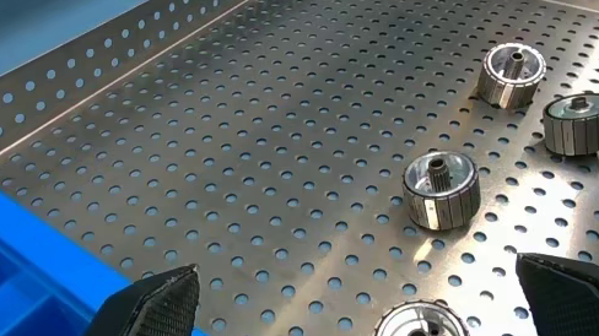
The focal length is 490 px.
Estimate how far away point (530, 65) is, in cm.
34.2
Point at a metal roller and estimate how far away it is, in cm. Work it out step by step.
Position in the image: (582, 120)
Edges: (579, 95), (583, 155)
Size in the image = √((583 - 579)² + (155 - 95)²) = 60 px
Physical size ≈ 3.9 cm
Distance from the camera = focal length × physical size / size in the image = 490 × 3.9 / 60 = 31.9 cm
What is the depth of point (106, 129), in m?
0.365
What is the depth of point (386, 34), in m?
0.438
